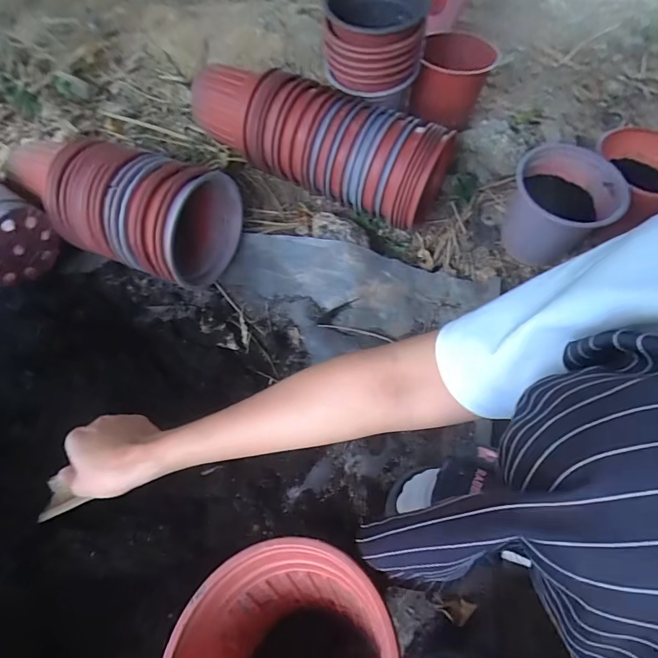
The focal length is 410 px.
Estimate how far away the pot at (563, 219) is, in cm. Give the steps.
Edges: (507, 205), (629, 205)
Real size ~ 21.2 cm
Size in pixels = 629 - 507 = 122 px
Depth = focal length * real size / size in pixels = 410 * 21.2 / 122 = 71.2 cm
